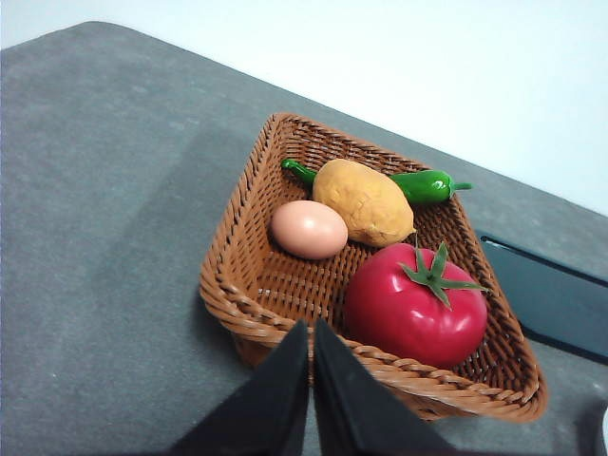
**Left or right of the gripper: the green pepper at (425, 185)?**
right

**Left or right of the gripper: the basket at (250, 226)?**
left

**Left or right of the gripper: the orange-yellow lumpy fruit at (366, 201)?**
right

**Left or right of the gripper: the tomato at (415, 305)?**
right

**Tell me how far into the scene the beige egg at (309, 229) sits, measured from the camera. Give it in inches.**
about 12.2 inches

